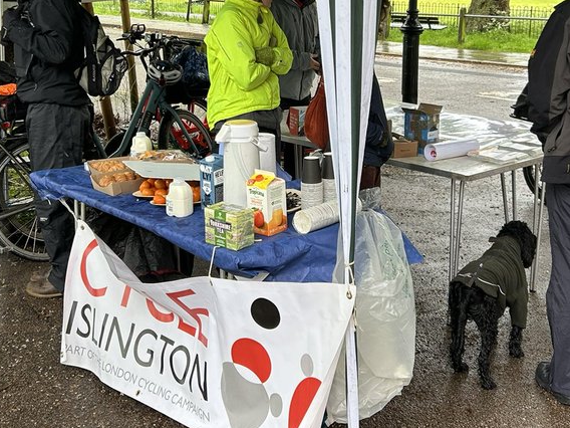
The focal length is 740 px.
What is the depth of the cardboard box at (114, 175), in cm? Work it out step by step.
Opposite edges: (89, 177), (141, 177)
Real span: about 22.8 cm
Span in the image = 141 - 89 = 52 px
Distance from the camera = focal length * real span / span in the image = 740 * 22.8 / 52 = 324.5 cm
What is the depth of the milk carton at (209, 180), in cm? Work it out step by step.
Opposite edges: (210, 154), (212, 204)
Real span: about 19.7 cm
Span in the image = sqrt((212 - 210)^2 + (204 - 154)^2) = 50 px
Distance from the camera = focal length * real span / span in the image = 740 * 19.7 / 50 = 291.6 cm
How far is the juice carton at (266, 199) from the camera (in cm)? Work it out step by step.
Opposite edges: (264, 170), (266, 236)
Real span: about 24.6 cm
Span in the image = sqrt((266 - 264)^2 + (236 - 170)^2) = 66 px
Distance from the camera = focal length * real span / span in the image = 740 * 24.6 / 66 = 275.8 cm
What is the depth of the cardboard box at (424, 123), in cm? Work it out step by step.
Opposite edges: (421, 102), (421, 148)
Real span: about 25.3 cm
Span in the image = 148 - 102 = 46 px
Distance from the camera = focal length * real span / span in the image = 740 * 25.3 / 46 = 407.0 cm
